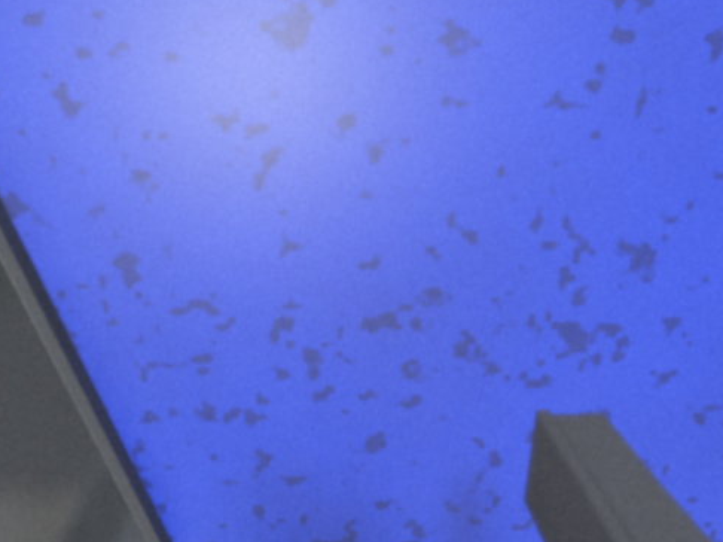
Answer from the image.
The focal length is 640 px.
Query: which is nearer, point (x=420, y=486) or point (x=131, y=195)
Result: Point (x=131, y=195) is nearer the lens.
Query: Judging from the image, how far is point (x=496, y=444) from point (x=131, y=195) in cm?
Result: Straight line: 9.8 cm.
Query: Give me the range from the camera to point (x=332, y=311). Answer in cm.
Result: Depth: 13.4 cm.
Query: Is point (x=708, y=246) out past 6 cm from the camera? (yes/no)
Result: Yes.
